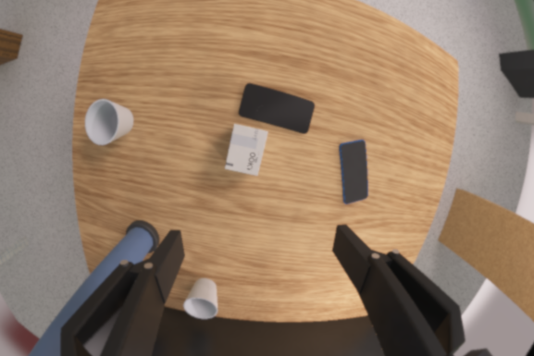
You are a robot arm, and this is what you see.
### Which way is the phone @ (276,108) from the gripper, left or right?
right

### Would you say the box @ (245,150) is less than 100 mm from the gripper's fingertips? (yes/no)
No

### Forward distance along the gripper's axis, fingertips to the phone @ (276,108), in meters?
0.300

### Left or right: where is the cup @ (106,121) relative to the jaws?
left

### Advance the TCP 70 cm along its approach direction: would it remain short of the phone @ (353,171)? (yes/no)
No

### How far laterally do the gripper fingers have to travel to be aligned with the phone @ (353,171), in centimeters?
23.9 right

